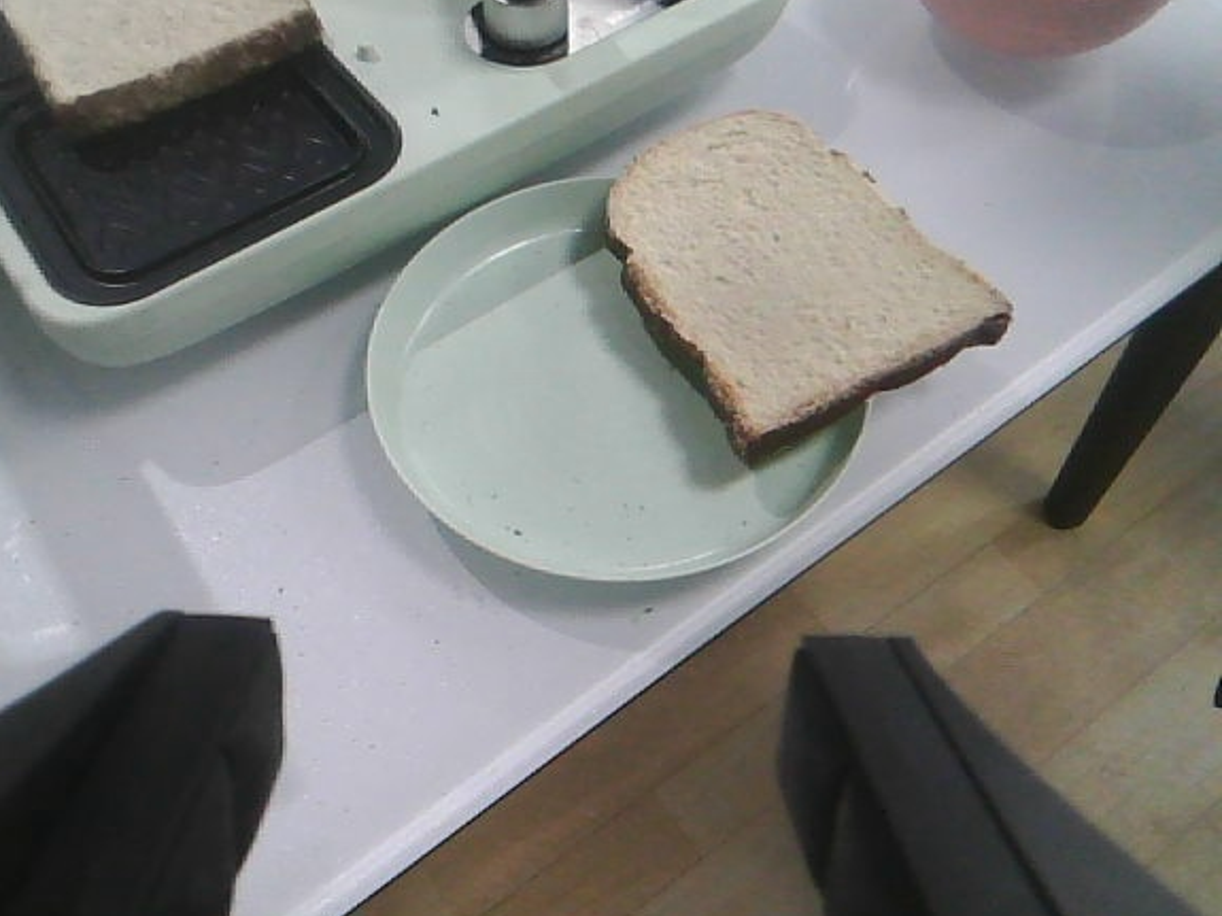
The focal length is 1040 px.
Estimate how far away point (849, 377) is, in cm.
35.4
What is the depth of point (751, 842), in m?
1.06
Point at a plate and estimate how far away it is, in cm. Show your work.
Position in the image: (534, 417)
Edges: (417, 255), (750, 552)
Size in the image = √((750 − 417)² + (552 − 255)²) = 446 px
Physical size ≈ 17.1 cm
Distance from the camera = focal length × physical size / size in the image = 1040 × 17.1 / 446 = 39.9 cm
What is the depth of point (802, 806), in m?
0.10
